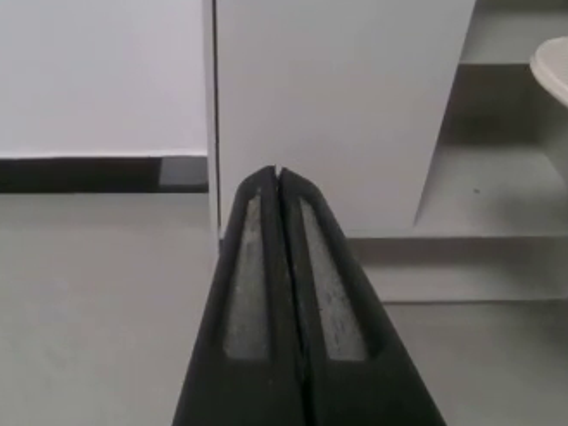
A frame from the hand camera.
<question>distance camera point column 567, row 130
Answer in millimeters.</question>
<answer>Approximately 754 millimeters.</answer>
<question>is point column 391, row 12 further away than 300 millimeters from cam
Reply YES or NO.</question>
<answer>YES.</answer>
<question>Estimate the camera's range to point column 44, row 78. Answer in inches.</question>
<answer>Approximately 30.3 inches.</answer>
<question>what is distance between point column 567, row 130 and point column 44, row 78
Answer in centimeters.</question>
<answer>Approximately 70.8 centimeters.</answer>
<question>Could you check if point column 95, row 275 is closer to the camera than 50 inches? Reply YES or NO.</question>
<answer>YES.</answer>
